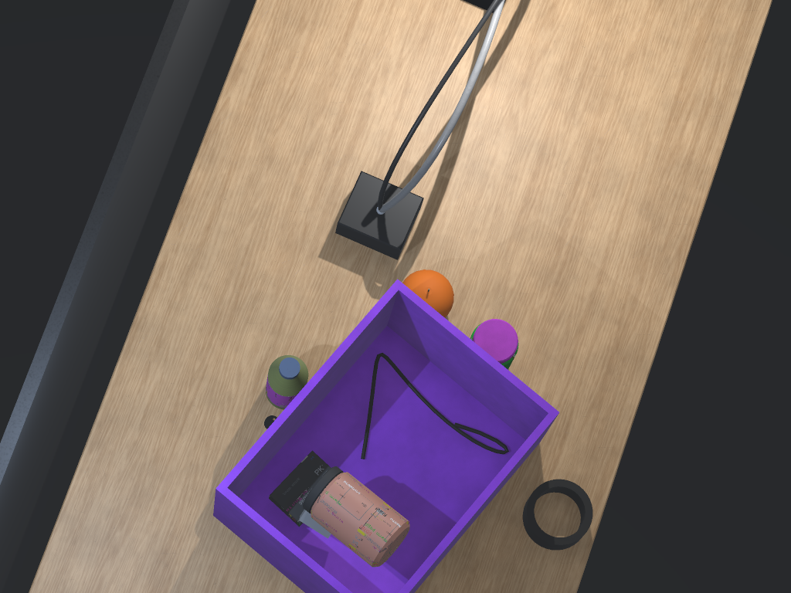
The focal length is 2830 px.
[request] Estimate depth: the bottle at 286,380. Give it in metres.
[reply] about 4.09 m
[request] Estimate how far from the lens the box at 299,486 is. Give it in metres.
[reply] about 4.15 m
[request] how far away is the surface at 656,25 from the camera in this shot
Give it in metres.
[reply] about 4.41 m
